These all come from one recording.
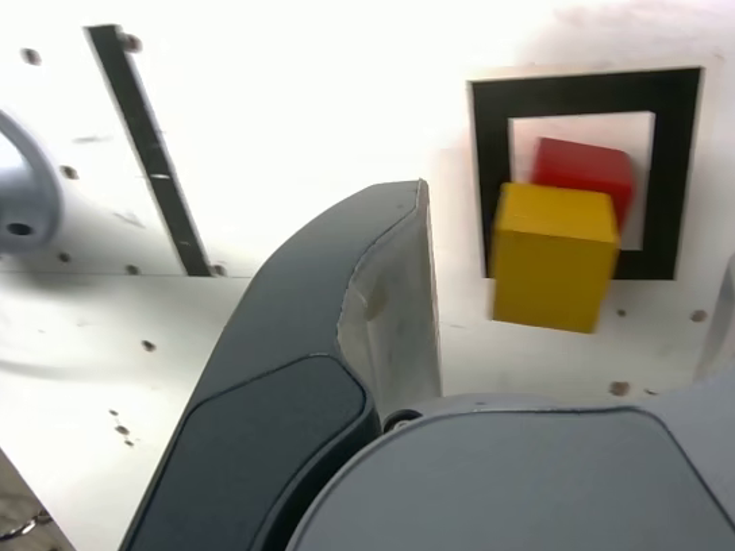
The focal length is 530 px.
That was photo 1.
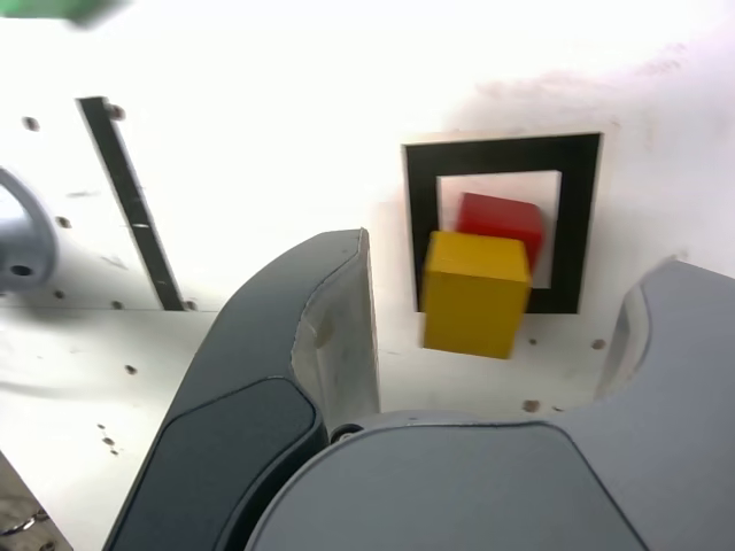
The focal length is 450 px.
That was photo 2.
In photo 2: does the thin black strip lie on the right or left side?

Left.

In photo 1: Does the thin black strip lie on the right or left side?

Left.

